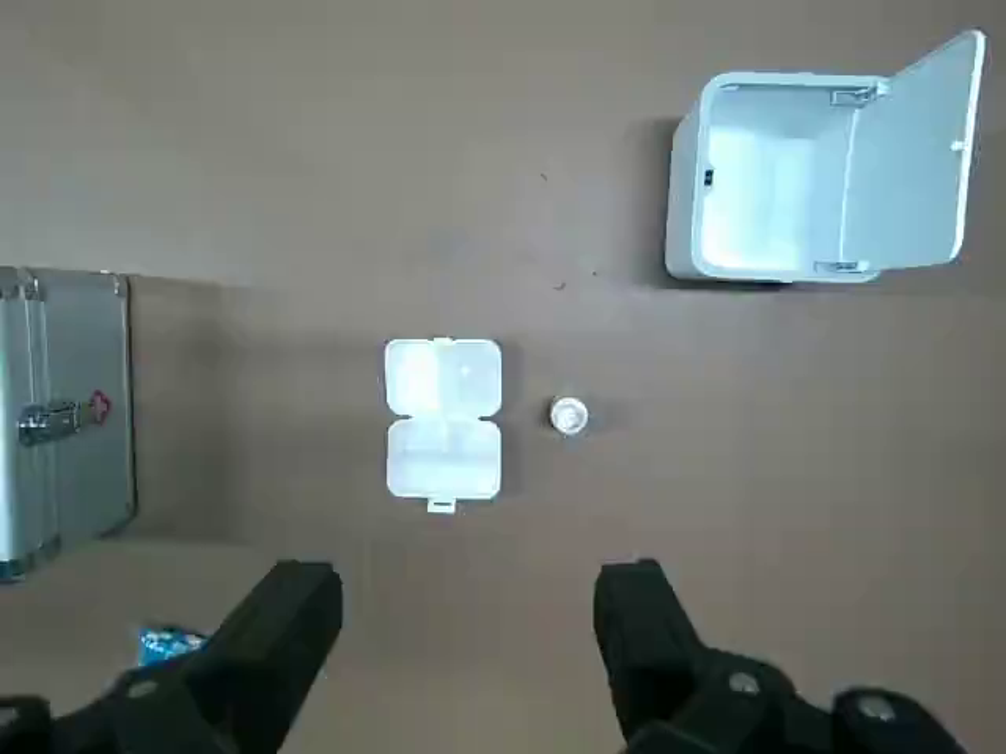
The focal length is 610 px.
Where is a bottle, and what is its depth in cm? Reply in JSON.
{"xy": [566, 413], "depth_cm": 55.2}
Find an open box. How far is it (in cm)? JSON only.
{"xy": [445, 420], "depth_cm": 58.7}
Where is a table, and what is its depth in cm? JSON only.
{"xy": [236, 156], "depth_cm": 57.2}
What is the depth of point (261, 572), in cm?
63.0
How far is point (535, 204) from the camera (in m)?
0.57
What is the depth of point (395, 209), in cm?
57.5
